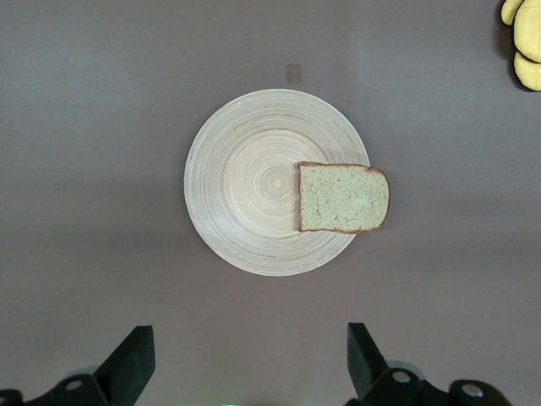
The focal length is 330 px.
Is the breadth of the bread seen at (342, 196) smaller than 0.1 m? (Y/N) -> N.
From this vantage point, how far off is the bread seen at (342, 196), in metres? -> 0.518
